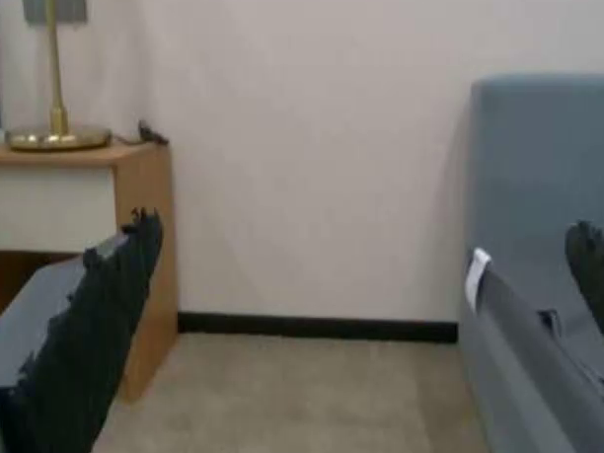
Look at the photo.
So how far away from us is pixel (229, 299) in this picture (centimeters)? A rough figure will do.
around 142 centimeters
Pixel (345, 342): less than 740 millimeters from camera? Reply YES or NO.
NO
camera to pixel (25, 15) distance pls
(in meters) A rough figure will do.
around 1.33 meters
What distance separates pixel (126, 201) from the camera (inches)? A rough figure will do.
around 43 inches
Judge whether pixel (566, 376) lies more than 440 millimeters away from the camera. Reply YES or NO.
YES
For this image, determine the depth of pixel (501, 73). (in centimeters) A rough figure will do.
around 123 centimeters
